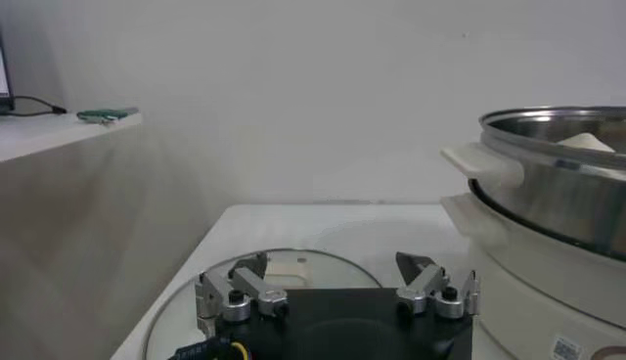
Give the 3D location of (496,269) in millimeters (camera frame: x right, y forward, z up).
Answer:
(176, 311, -84)

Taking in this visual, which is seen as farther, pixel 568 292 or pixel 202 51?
pixel 202 51

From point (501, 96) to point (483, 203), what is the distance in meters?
0.379

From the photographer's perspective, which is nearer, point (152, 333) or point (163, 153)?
point (152, 333)

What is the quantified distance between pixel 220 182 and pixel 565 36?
27.36 inches

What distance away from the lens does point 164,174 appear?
2.246 feet

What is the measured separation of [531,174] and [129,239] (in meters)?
0.793

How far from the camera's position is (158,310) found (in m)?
0.394

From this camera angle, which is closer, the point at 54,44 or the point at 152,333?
the point at 152,333

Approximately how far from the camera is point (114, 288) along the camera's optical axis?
79.7cm

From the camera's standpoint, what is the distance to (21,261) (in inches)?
30.85

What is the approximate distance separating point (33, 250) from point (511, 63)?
111.7 centimetres

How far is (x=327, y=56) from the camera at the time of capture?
583 millimetres

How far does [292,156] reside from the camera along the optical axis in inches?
25.75

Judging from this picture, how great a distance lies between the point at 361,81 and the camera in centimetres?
59.5

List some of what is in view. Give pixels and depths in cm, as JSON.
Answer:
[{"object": "cover", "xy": [294, 265], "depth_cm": 35.6}]

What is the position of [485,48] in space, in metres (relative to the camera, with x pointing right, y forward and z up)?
(0.299, 0.561, 0.237)

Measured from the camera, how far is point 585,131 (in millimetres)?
402
